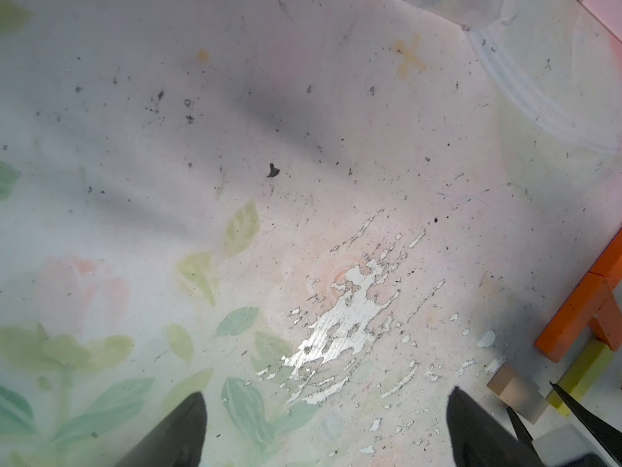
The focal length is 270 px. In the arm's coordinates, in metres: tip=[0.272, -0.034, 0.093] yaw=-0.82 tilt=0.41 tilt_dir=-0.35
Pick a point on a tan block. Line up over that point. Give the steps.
Tan block: at (515, 390)
Spot straight below the gripper: (278, 293)
Error right in the picture ≈ 0.223 m
Error up in the picture ≈ -0.129 m
Picture right, in the arm's axes = (cos(yaw), sin(yaw)) = (cos(-0.82), sin(-0.82)) = (0.682, -0.731)
Picture up, in the arm's axes = (-sin(yaw), cos(yaw)) = (0.731, 0.682)
Move = error right × picture right + error up × picture up = 0.223 × (0.682, -0.731) + (-0.129) × (0.731, 0.682) = (0.058, -0.251) m
New position = tip + move = (0.272, -0.034) + (0.058, -0.251) = (0.330, -0.285) m
Length of the move = √(0.058² + (-0.251)²) = 0.258 m
Lined up to begin with (within 0.02 m)? 0.258 ≥ 0.02, so no
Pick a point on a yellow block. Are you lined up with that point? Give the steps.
Yellow block: at (596, 357)
Spot straight below the gripper: (278, 293)
Error right in the picture ≈ 0.353 m
Error up in the picture ≈ -0.128 m
Picture right, in the arm's axes = (cos(yaw), sin(yaw)) = (cos(-0.82), sin(-0.82)) = (0.682, -0.731)
Picture up, in the arm's axes = (-sin(yaw), cos(yaw)) = (0.731, 0.682)
Move = error right × picture right + error up × picture up = 0.353 × (0.682, -0.731) + (-0.128) × (0.731, 0.682) = (0.147, -0.345) m
New position = tip + move = (0.272, -0.034) + (0.147, -0.345) = (0.419, -0.379) m
Length of the move = √(0.147² + (-0.345)²) = 0.375 m
Lined up (within 0.02 m)? 0.375 ≥ 0.02, so no
